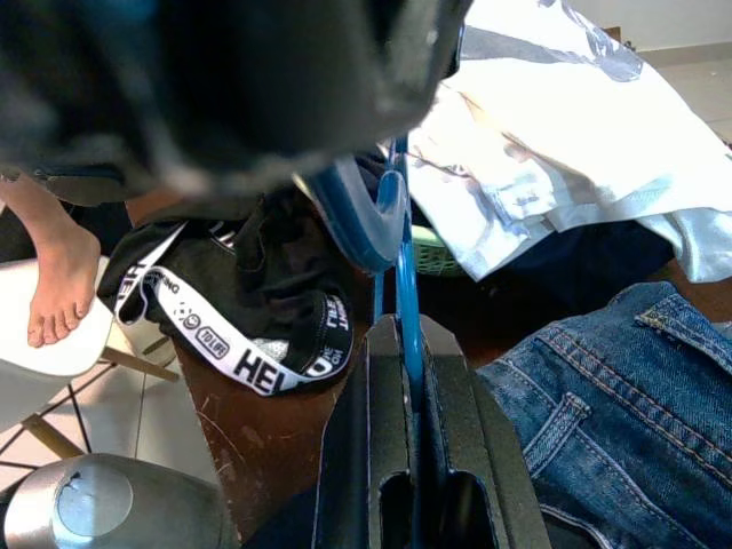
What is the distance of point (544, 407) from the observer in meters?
0.244

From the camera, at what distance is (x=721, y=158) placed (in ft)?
1.060

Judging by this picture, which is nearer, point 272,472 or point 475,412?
point 475,412

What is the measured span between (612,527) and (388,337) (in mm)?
205

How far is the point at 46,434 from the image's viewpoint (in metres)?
0.861

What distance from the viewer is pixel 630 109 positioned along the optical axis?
0.337 meters

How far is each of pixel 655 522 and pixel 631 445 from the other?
0.110ft

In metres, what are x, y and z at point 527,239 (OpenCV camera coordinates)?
(0.114, -0.017, 0.318)

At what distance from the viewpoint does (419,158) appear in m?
0.348

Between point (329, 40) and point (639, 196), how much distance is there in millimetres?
283

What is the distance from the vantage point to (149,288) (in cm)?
41.8

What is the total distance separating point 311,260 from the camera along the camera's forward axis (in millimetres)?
419

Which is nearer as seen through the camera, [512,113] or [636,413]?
[636,413]

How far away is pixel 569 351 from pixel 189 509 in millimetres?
327

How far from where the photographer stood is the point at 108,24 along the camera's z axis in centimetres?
7.6

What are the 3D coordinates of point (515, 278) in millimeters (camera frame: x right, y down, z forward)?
(116, 11, 349)

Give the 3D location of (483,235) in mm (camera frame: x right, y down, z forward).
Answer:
(84, -20, 323)

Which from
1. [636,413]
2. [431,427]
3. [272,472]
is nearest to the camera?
[431,427]

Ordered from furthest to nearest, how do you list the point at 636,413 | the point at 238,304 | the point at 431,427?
the point at 238,304, the point at 636,413, the point at 431,427

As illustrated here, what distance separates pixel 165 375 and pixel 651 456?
0.993 meters

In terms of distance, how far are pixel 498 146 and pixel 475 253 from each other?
77 mm

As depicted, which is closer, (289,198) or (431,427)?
(431,427)

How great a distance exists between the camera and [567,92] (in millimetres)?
334
